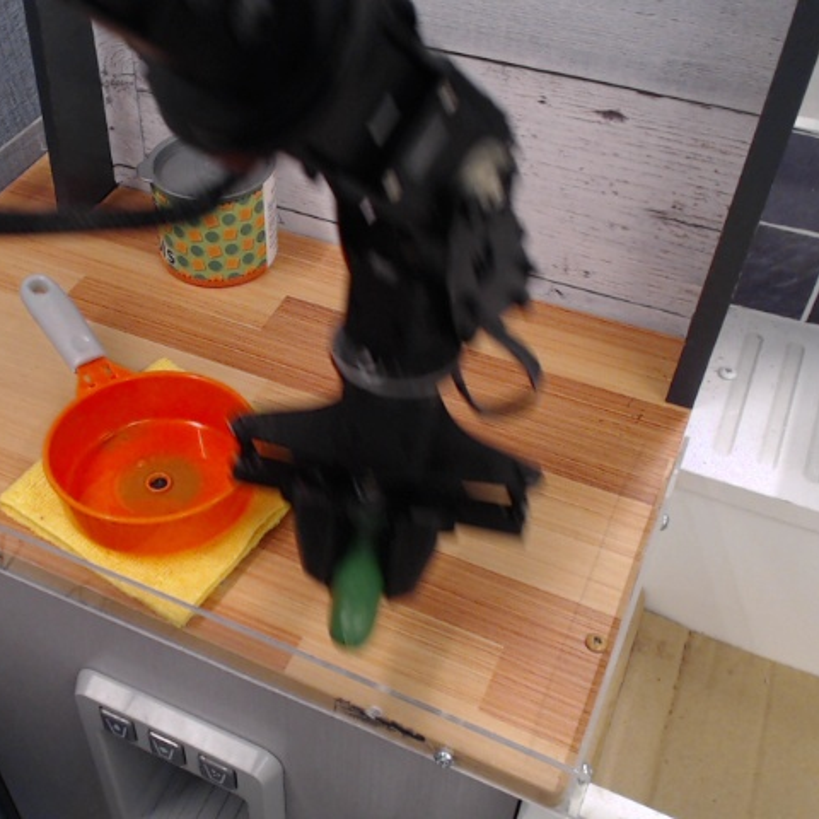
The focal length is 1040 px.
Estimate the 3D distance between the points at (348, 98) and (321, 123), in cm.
0.7
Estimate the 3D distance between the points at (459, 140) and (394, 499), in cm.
15.0
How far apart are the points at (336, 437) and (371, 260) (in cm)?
7.9
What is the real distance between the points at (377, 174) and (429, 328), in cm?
6.8
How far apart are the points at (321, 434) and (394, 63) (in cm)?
15.6
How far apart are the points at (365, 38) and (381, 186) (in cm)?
4.9
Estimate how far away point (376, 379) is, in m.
0.301
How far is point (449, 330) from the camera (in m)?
0.294
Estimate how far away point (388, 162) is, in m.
0.229
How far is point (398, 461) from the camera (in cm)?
33.1
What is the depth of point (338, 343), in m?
0.311
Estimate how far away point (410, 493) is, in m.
0.353
